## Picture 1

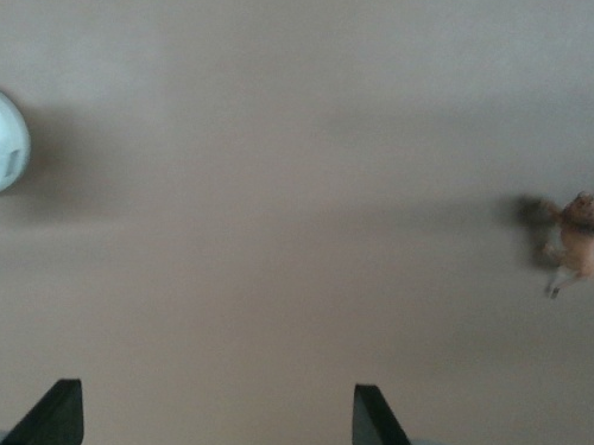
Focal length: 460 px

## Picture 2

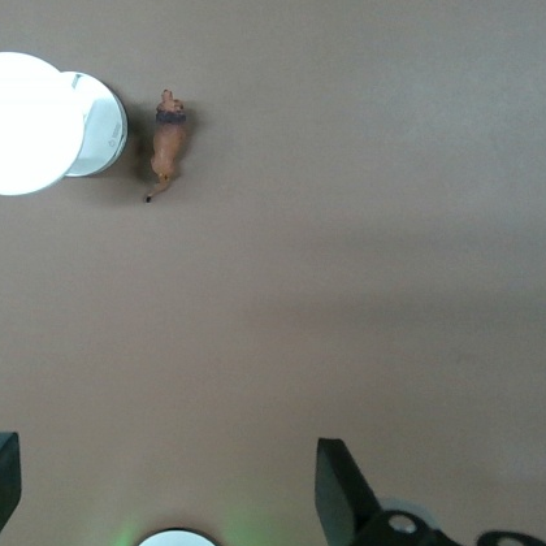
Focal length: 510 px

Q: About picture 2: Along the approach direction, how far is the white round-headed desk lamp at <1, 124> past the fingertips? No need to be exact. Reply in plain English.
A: 247 mm forward.
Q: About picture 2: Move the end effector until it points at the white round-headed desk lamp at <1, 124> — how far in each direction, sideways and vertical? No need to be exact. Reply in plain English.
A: The offset is 147 mm to the left and 161 mm up.
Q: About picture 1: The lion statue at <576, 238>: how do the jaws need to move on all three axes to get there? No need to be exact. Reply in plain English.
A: I'd say 326 mm to the right, 37 mm up and 279 mm forward.
